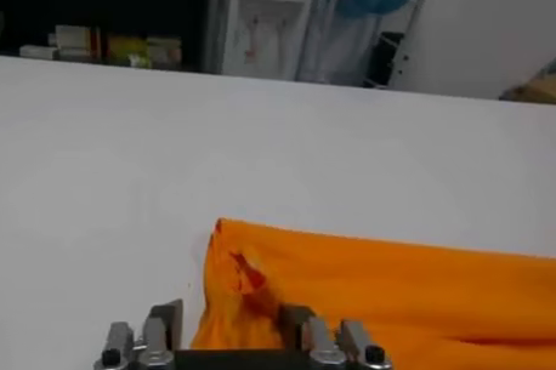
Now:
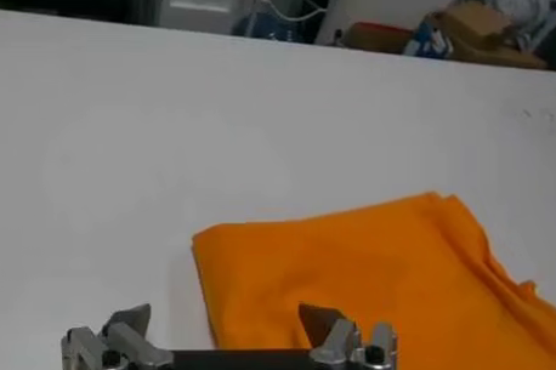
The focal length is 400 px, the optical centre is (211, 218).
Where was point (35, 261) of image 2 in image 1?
out of view
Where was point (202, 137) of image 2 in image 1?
[166, 137]
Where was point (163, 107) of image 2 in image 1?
[137, 114]
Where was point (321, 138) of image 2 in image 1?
[302, 144]
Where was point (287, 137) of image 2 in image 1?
[262, 142]
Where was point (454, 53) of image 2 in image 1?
hidden
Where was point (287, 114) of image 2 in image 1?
[270, 124]
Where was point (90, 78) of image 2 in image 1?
[78, 93]
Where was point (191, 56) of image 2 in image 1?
[186, 81]
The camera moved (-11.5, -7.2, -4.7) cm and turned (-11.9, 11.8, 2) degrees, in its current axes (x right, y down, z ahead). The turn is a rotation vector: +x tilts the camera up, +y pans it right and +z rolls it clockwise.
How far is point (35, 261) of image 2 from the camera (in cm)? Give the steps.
Match in image 1: out of view, so can't triangulate
Depth ≈ 26.4 cm
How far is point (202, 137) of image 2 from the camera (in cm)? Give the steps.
Match in image 1: (166, 137)
Lens distortion: small
Corrected for the turn = (166, 137) rotated by (11.9, -11.8, -2) degrees = (68, 42)
Shift in x = 68 - 202 = -134 px
Pixels from centre = 68 - 211 = -143 px
Depth = (focal length · move right - pixels from centre · move ahead) / shift = (400 · (-11.5) - (-143) · (-4.7)) / (-134) = (-4600 - 672.1) / (-134) = -5272.1 / (-134) = 39.3 cm
